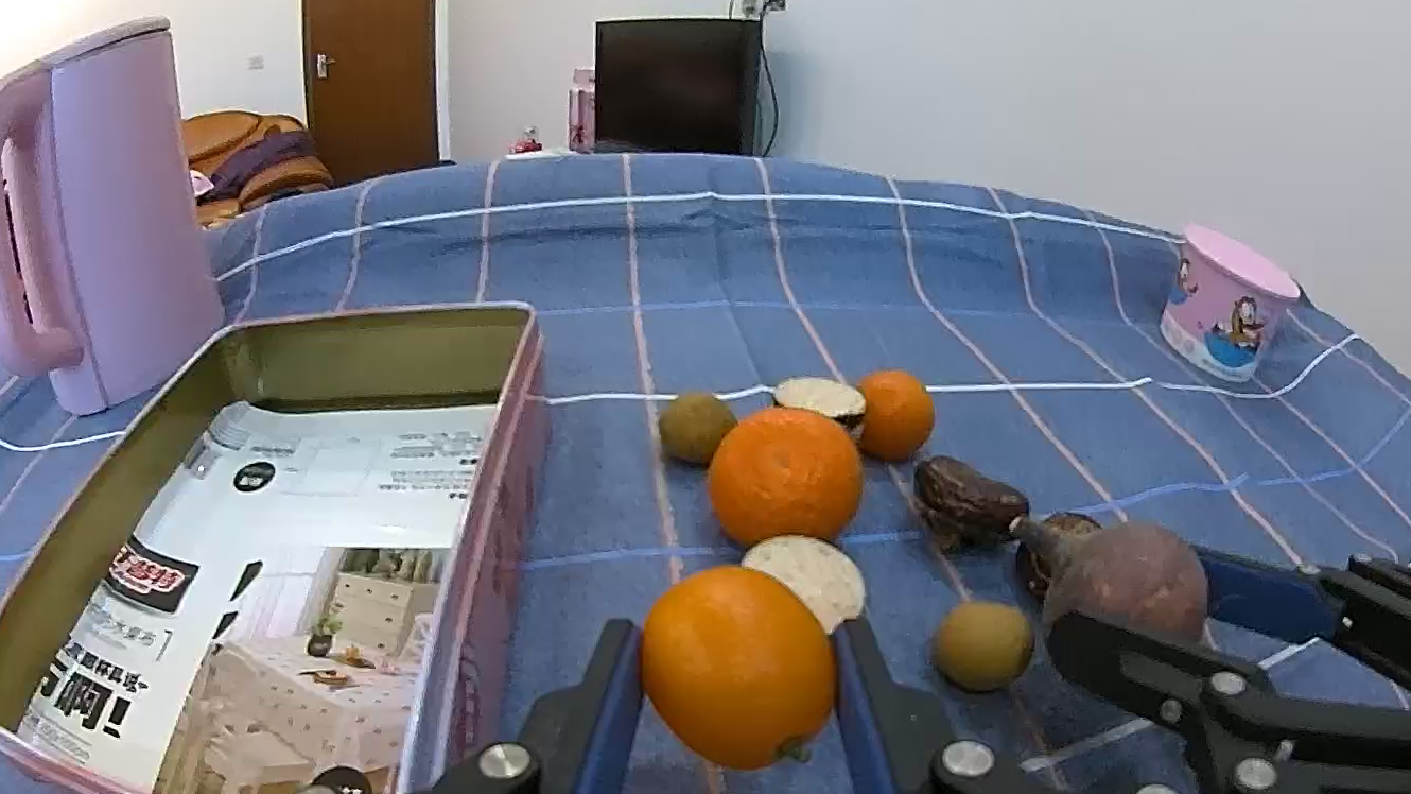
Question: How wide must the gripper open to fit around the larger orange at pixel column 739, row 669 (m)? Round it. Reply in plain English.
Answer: Measured across, the larger orange at pixel column 739, row 669 comes to 0.03 metres.

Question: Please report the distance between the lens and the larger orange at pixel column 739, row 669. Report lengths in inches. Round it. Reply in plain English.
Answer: Measured from the camera, the larger orange at pixel column 739, row 669 is 4 inches away.

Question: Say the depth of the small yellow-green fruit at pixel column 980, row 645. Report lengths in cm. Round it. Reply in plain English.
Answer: The small yellow-green fruit at pixel column 980, row 645 appears at a camera distance of 16 centimetres.

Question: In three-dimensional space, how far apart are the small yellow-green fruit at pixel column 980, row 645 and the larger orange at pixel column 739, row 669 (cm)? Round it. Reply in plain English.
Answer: The Euclidean distance from the small yellow-green fruit at pixel column 980, row 645 to the larger orange at pixel column 739, row 669 measures 8 centimetres.

